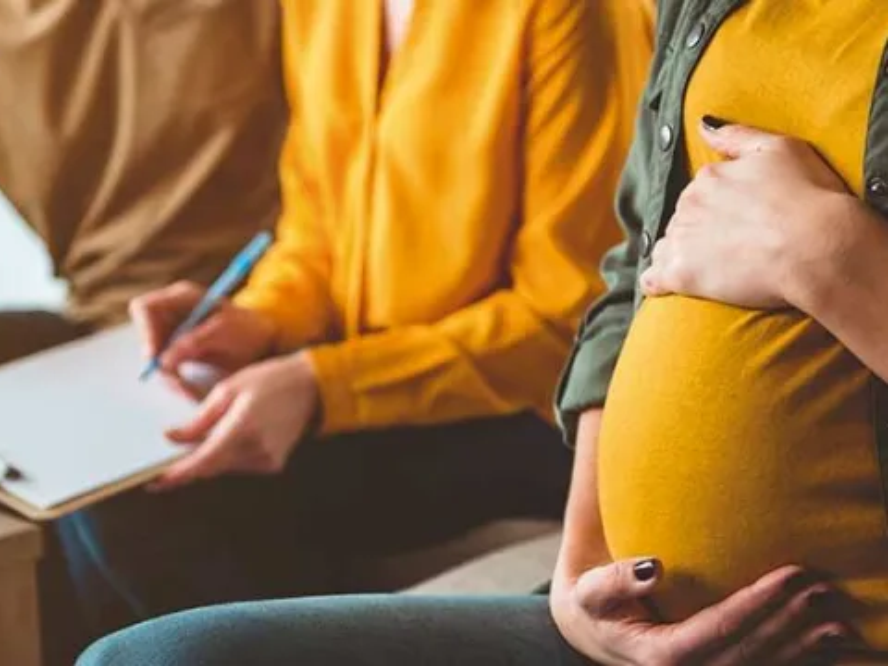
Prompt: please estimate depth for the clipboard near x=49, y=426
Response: Depth: 1.78 metres.

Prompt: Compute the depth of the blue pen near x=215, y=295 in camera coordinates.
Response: 1.91 metres, roughly.

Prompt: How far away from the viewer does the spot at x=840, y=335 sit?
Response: Roughly 1.37 metres from the viewpoint.

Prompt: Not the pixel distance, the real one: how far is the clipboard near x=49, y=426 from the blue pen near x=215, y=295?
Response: Close to 0.20 metres.

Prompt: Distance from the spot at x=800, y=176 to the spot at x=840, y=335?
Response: Around 0.10 metres, point to point.

